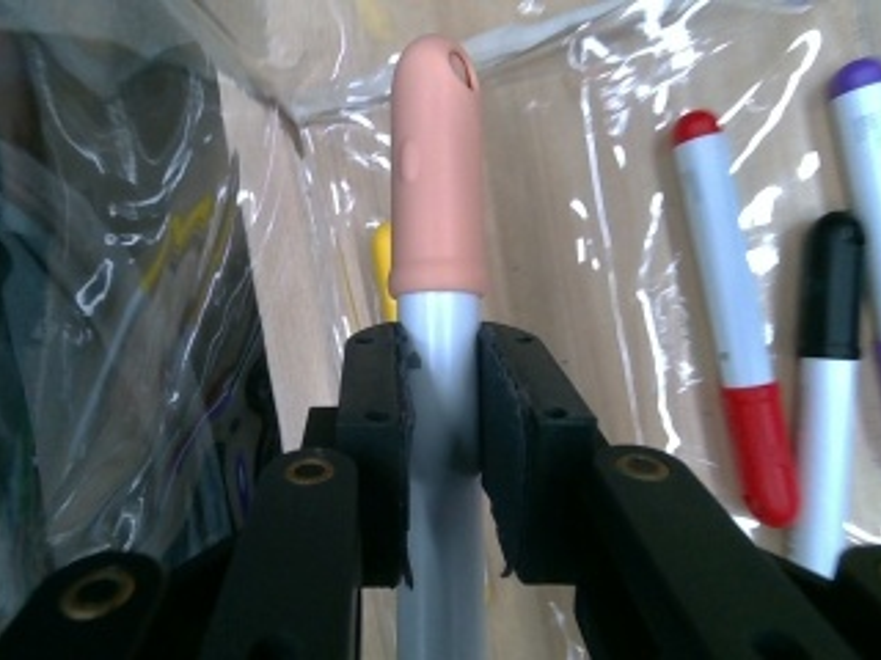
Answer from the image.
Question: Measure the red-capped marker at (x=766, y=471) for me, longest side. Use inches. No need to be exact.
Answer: 5 in or so.

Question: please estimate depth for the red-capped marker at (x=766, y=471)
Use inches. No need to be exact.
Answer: 7 in, roughly.

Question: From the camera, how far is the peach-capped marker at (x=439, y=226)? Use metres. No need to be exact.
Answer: Roughly 0.11 m.

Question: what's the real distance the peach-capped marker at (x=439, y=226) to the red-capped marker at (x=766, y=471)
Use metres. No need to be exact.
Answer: approx 0.15 m

